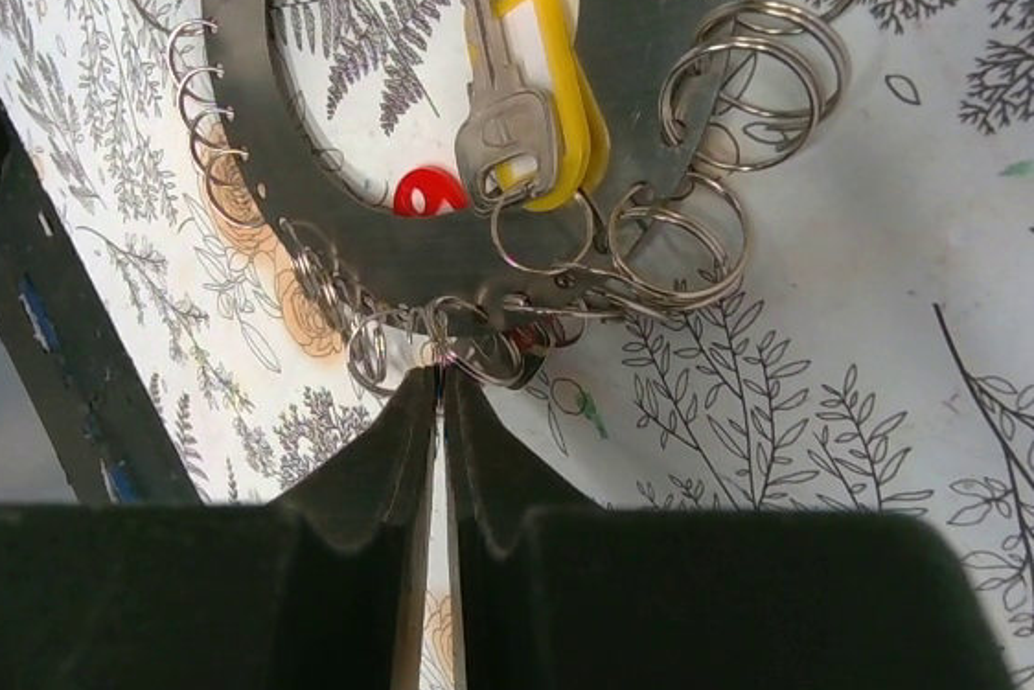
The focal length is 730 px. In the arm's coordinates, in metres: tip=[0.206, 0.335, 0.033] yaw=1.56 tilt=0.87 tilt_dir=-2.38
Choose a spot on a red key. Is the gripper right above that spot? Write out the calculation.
Red key: pixel (438, 188)
Spot straight below the gripper: (480, 362)
Gap right in the picture ~ -0.013 m
Gap up in the picture ~ 0.036 m
Picture right, in the arm's axes = (cos(yaw), sin(yaw)) = (cos(1.56), sin(1.56)) = (0.011, 1.000)
Picture up, in the arm's axes = (-sin(yaw), cos(yaw)) = (-1.000, 0.011)
Move = gap right * picture right + gap up * picture up = -0.013 * (0.011, 1.000) + 0.036 * (-1.000, 0.011) = (-0.036, -0.013) m
Goal = tip + move = (0.206, 0.335) + (-0.036, -0.013) = (0.170, 0.322) m
Distance to move = sqrt((-0.036)**2 + (-0.013)**2) = 0.038 m
Lined up (within 0.02 m)? 0.038 >= 0.02, so no
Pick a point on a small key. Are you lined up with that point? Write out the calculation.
Small key: pixel (508, 126)
Spot straight below the gripper: (480, 362)
Gap right in the picture ~ 0.011 m
Gap up in the picture ~ 0.051 m
Picture right, in the arm's axes = (cos(yaw), sin(yaw)) = (cos(1.56), sin(1.56)) = (0.011, 1.000)
Picture up, in the arm's axes = (-sin(yaw), cos(yaw)) = (-1.000, 0.011)
Move = gap right * picture right + gap up * picture up = 0.011 * (0.011, 1.000) + 0.051 * (-1.000, 0.011) = (-0.051, 0.012) m
Goal = tip + move = (0.206, 0.335) + (-0.051, 0.012) = (0.155, 0.347) m
Distance to move = sqrt((-0.051)**2 + 0.012**2) = 0.052 m
Lined up (within 0.02 m)? 0.052 >= 0.02, so no
